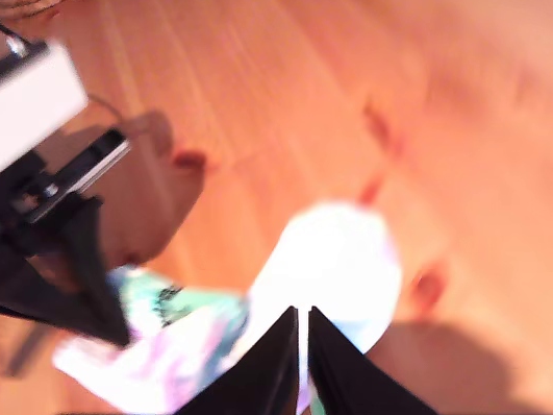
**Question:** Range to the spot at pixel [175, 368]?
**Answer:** around 26.8 centimeters

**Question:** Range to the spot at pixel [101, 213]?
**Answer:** around 34.6 centimeters

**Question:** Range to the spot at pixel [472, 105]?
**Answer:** around 30.4 centimeters

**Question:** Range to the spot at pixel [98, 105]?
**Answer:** around 41.3 centimeters

